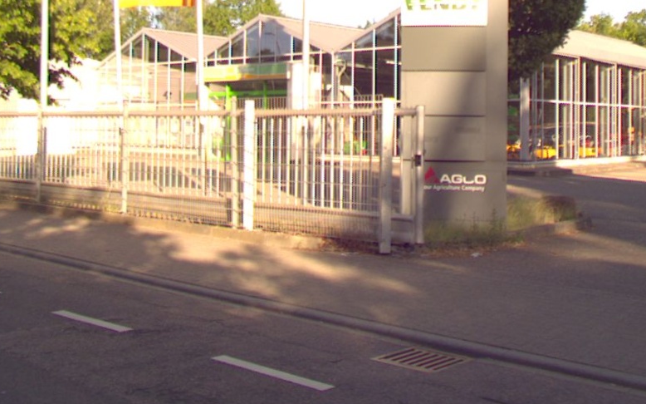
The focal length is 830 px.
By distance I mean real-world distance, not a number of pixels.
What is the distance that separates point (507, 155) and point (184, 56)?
2574 centimetres

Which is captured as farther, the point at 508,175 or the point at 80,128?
the point at 80,128

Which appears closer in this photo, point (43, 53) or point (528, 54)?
point (528, 54)

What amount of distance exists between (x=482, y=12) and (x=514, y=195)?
2613mm

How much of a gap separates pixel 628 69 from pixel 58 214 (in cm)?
2440

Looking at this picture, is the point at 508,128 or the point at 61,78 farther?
the point at 61,78

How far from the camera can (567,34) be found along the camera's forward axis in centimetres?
1266

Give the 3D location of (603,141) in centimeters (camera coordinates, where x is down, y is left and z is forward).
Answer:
(-209, -1003, 2949)

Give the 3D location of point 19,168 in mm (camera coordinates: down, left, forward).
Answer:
(-596, 5360, 14772)

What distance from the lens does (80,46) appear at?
17110 mm

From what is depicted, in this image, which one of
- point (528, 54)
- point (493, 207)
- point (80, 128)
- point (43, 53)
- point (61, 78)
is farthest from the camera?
point (61, 78)

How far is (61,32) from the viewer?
17.1 metres

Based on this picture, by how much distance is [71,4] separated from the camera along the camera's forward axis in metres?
17.6

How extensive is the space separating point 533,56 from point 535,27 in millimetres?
484

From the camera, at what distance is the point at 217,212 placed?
1303 cm

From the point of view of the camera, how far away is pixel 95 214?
39.3 feet

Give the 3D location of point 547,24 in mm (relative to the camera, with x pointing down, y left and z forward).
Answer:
(-2713, -3557, 12846)

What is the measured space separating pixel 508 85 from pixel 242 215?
14.3 ft

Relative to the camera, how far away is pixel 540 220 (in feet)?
38.0

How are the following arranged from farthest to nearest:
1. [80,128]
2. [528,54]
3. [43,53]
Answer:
[43,53] > [80,128] > [528,54]

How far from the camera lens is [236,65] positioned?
31.5 metres

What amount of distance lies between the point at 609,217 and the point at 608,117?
17.2 meters

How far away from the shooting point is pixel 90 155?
1315cm
